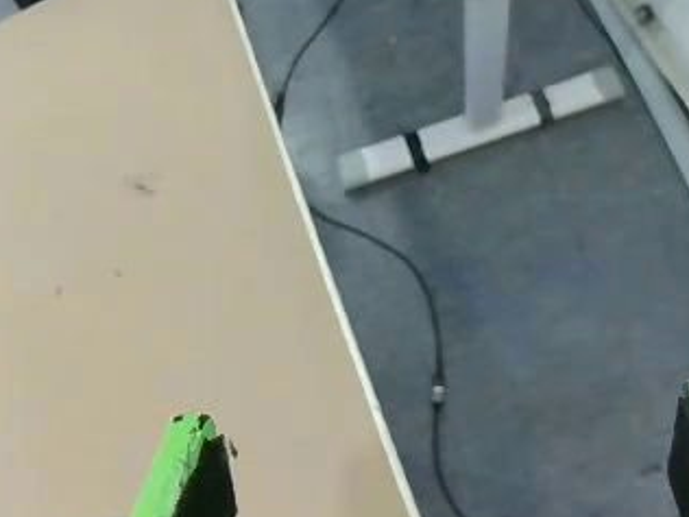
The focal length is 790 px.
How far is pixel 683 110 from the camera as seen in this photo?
1241 millimetres

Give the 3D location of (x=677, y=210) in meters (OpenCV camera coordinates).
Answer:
(0.551, -0.074, 1.230)

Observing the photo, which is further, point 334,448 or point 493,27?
point 493,27

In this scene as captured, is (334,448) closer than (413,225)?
Yes

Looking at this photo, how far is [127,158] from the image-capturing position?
15.20 inches

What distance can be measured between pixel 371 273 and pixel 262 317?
0.927m

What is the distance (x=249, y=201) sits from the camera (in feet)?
1.212

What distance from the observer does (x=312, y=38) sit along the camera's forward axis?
141.8 centimetres

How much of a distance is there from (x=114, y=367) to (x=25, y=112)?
0.153 metres

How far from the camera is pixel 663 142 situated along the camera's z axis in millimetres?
1264

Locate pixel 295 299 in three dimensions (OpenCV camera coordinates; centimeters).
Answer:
(-2.2, 1.9, 35.4)

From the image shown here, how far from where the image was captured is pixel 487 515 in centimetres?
114.9

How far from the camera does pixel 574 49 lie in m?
1.335

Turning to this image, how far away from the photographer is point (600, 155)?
1276 millimetres

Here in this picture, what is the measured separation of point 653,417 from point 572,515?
19.7cm

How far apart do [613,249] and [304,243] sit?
98.0 centimetres

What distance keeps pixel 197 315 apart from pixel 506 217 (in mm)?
974

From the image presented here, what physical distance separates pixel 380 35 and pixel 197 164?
1.091 meters

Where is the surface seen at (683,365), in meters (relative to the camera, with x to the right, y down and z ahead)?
(0.532, 0.175, 1.161)

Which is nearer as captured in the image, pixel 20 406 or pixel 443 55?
pixel 20 406

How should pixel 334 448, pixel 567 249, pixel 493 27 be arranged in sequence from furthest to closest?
1. pixel 567 249
2. pixel 493 27
3. pixel 334 448

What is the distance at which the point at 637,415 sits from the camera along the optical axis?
3.785ft

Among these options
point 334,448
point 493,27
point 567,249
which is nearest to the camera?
point 334,448
